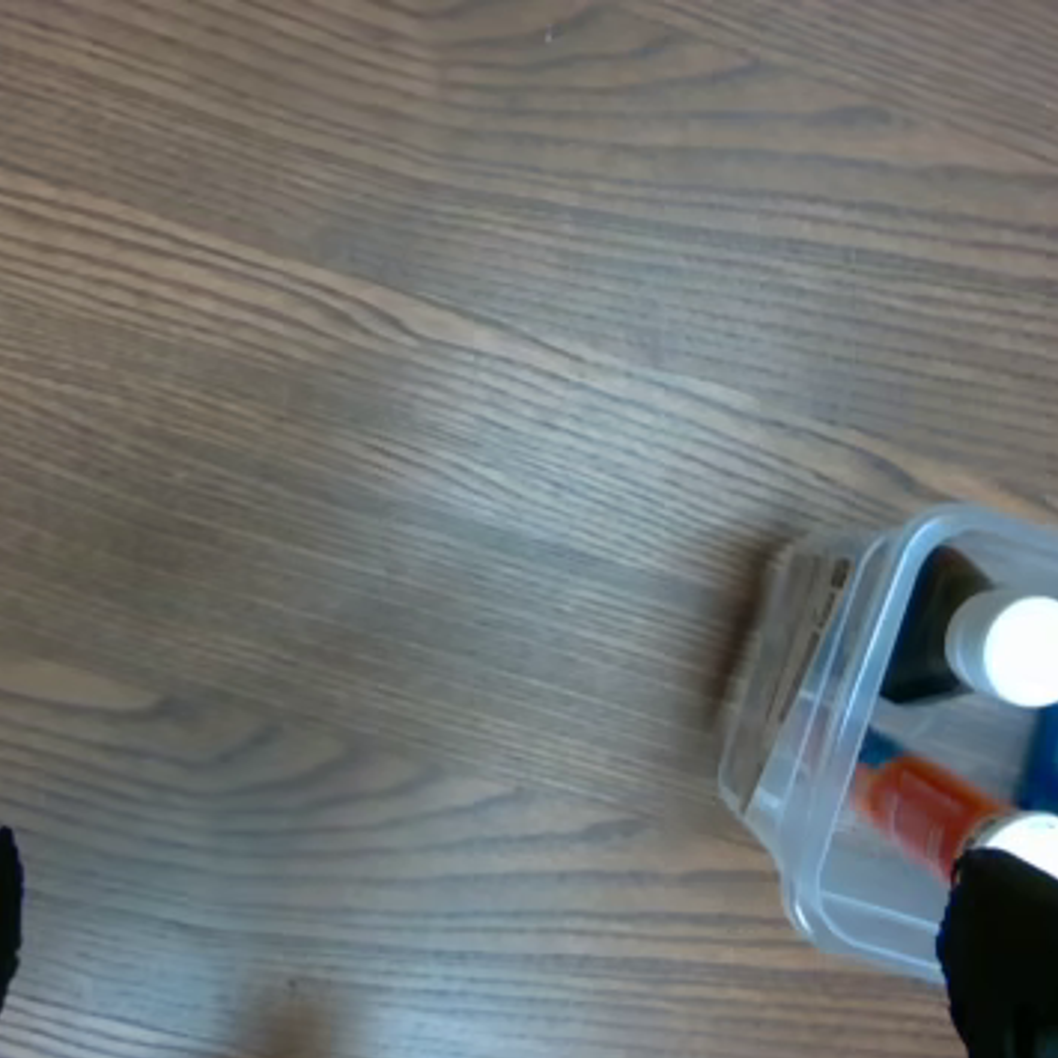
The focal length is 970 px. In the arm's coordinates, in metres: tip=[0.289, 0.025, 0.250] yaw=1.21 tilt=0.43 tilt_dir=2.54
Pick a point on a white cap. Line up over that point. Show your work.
White cap: pixel (1014, 639)
Going straight down, the gripper lands at: (397, 607)
Gap right in the picture ≈ 0.158 m
Gap up in the picture ≈ 0.003 m
Picture right, in the arm's axes = (cos(yaw), sin(yaw)) = (cos(1.21), sin(1.21)) = (0.353, 0.936)
Picture up, in the arm's axes = (-sin(yaw), cos(yaw)) = (-0.936, 0.353)
Move = gap right × picture right + gap up × picture up = 0.158 × (0.353, 0.936) + 0.003 × (-0.936, 0.353) = (0.053, 0.149) m
Goal = tip + move = (0.289, 0.025) + (0.053, 0.149) = (0.342, 0.174) m
Distance to move = √(0.053² + 0.149²) = 0.158 m
Lined up before the move (within 0.02 m)? 0.158 ≥ 0.02, so no
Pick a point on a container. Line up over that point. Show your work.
Container: pixel (809, 704)
Going straight down, the gripper lands at: (397, 607)
Gap right in the picture ≈ 0.119 m
Gap up in the picture ≈ -0.021 m
Picture right, in the arm's axes = (cos(yaw), sin(yaw)) = (cos(1.21), sin(1.21)) = (0.353, 0.936)
Picture up, in the arm's axes = (-sin(yaw), cos(yaw)) = (-0.936, 0.353)
Move = gap right × picture right + gap up × picture up = 0.119 × (0.353, 0.936) + (-0.021) × (-0.936, 0.353) = (0.062, 0.104) m
Goal = tip + move = (0.289, 0.025) + (0.062, 0.104) = (0.351, 0.129) m
Distance to move = √(0.062² + 0.104²) = 0.121 m
Lined up before the move (within 0.02 m)? 0.121 ≥ 0.02, so no
